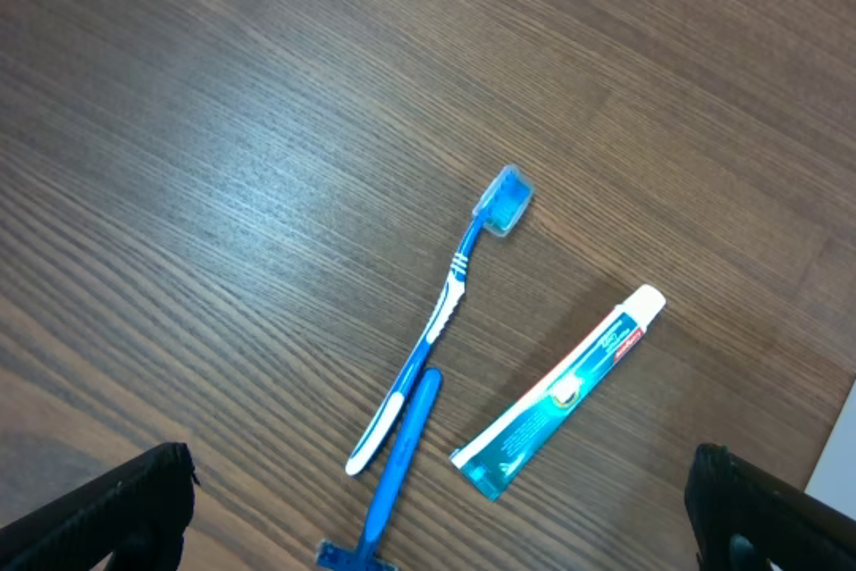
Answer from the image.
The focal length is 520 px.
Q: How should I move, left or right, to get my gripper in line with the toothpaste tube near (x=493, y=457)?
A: Right.
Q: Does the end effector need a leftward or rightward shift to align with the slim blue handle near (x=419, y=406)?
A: Left.
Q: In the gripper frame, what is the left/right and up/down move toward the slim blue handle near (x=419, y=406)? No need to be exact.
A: 1 cm to the left, then 10 cm down.
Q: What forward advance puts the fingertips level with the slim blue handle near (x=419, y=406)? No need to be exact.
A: 14 cm.
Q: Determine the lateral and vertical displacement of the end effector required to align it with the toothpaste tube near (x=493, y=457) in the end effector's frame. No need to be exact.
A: 3 cm to the right, then 13 cm down.
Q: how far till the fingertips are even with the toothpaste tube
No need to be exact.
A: 13 cm.
